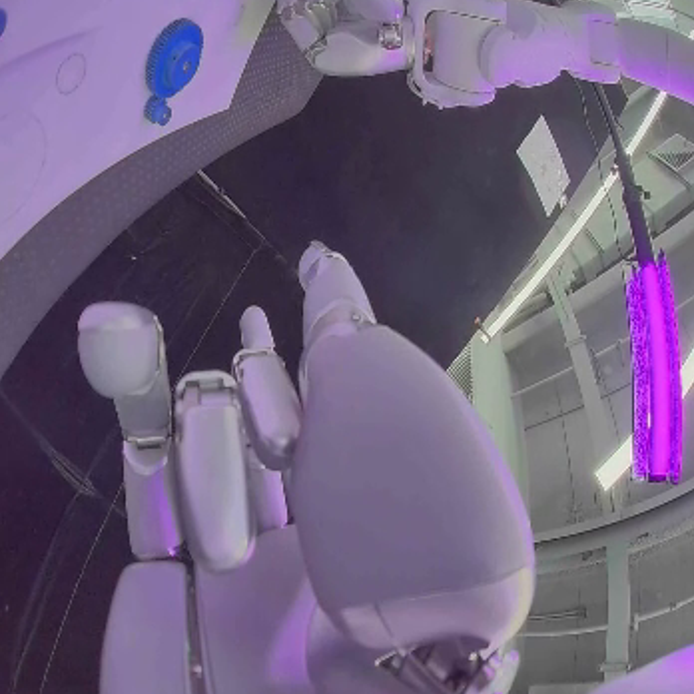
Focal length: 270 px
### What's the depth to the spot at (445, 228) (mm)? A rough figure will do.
977

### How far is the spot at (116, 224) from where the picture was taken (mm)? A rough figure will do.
227

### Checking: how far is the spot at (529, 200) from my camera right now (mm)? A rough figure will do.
946

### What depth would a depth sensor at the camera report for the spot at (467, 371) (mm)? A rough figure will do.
2012

